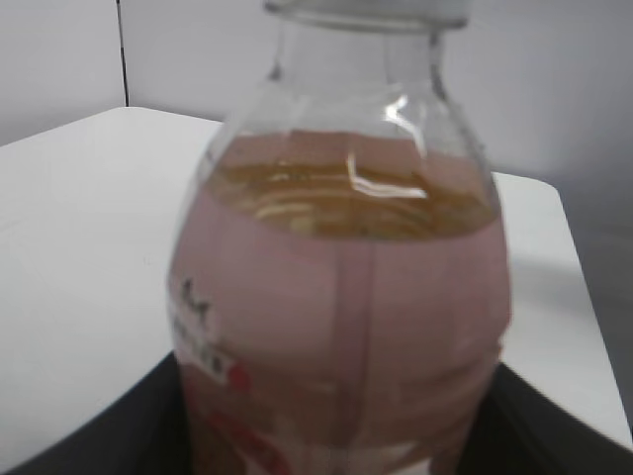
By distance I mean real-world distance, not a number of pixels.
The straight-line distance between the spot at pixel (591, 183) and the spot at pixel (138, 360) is 47.8 cm.
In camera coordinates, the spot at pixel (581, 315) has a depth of 32.2 cm.
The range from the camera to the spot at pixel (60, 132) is 54.2 cm.
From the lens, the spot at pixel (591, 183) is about 51.8 cm away.
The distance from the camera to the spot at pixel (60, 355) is 24.9 cm.
